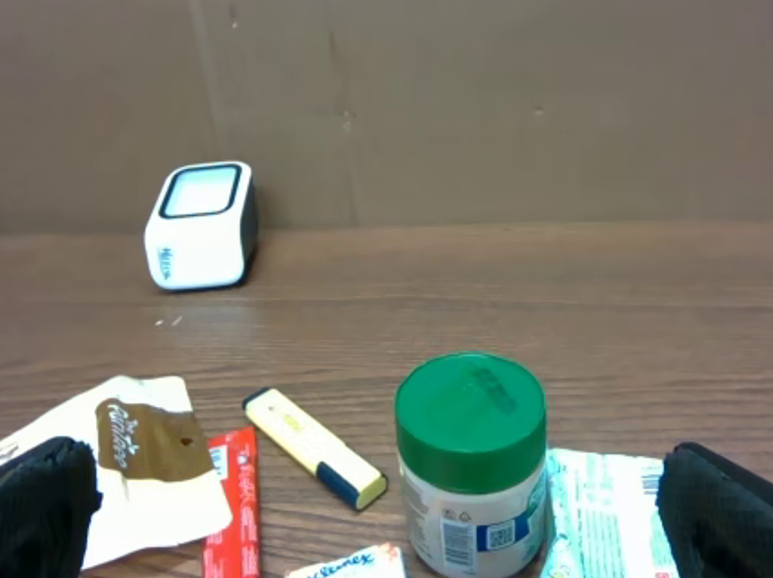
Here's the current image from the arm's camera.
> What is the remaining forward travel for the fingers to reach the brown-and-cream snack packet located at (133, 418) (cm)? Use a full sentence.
The gripper's remaining advance to be level with the brown-and-cream snack packet located at (133, 418) is 20.7cm.
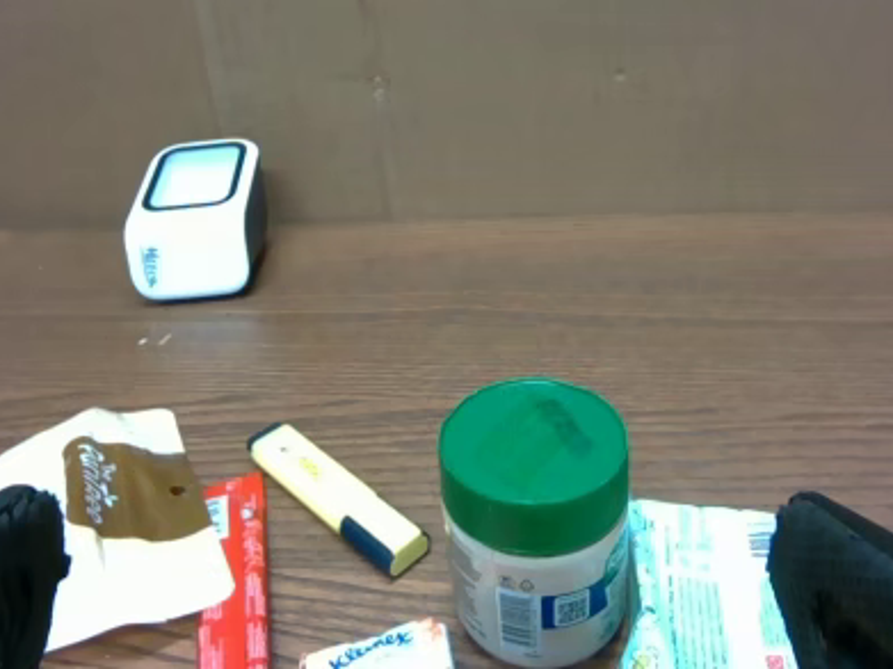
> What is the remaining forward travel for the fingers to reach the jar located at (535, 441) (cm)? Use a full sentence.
The gripper's remaining advance to be level with the jar located at (535, 441) is 13.1cm.
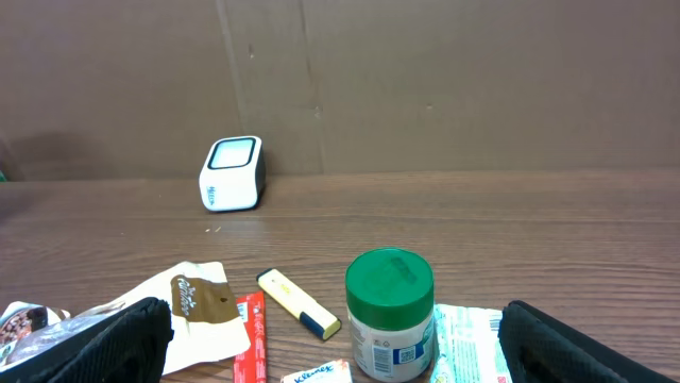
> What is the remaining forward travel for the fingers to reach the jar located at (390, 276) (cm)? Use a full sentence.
The gripper's remaining advance to be level with the jar located at (390, 276) is 13.2cm.
